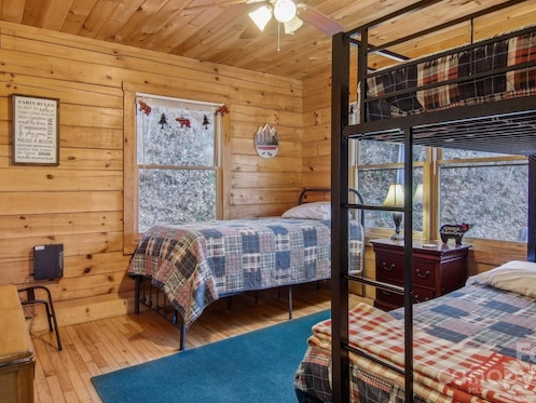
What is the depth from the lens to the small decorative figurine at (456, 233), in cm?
321.8
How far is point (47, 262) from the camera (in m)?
3.24
